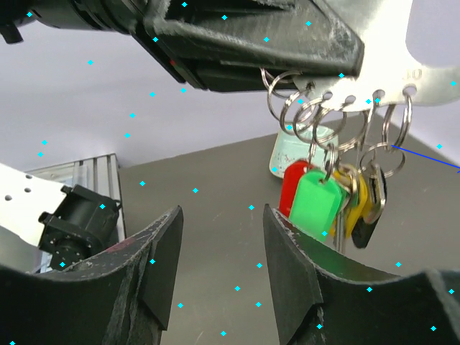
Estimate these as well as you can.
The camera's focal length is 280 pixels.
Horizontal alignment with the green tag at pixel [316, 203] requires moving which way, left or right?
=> right
